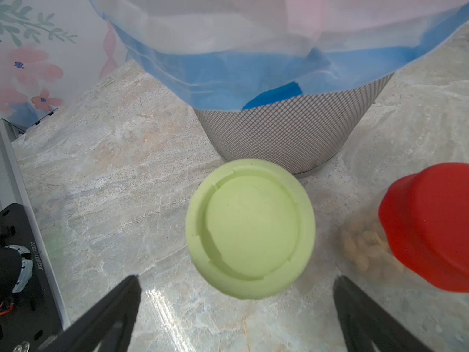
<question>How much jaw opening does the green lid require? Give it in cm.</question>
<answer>7.9 cm</answer>
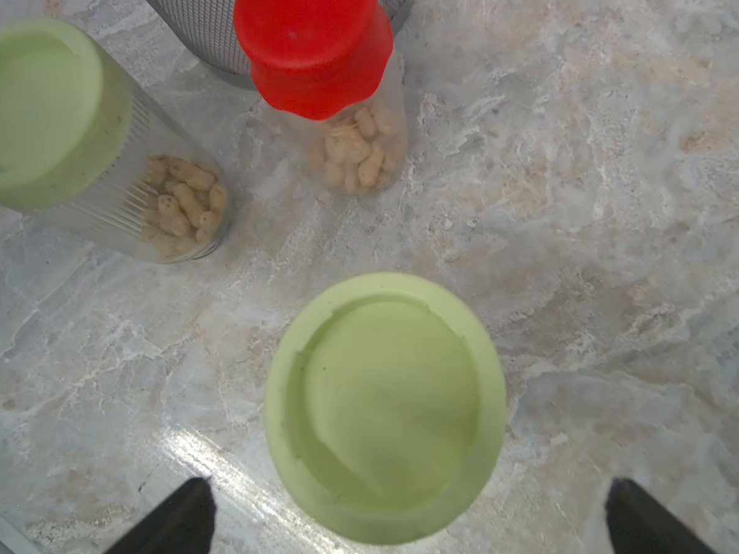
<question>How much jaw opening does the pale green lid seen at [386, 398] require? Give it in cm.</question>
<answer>7.8 cm</answer>
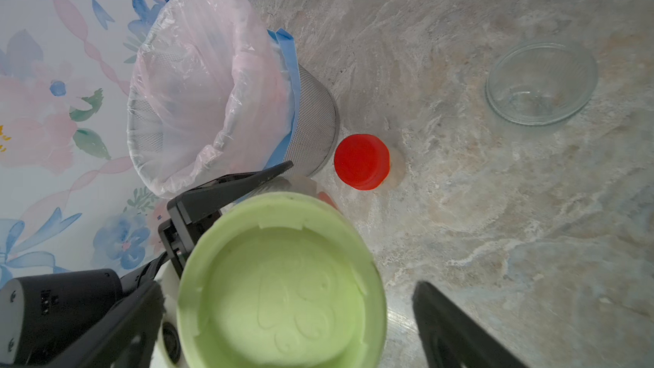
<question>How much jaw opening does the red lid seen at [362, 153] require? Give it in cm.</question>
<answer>7.2 cm</answer>
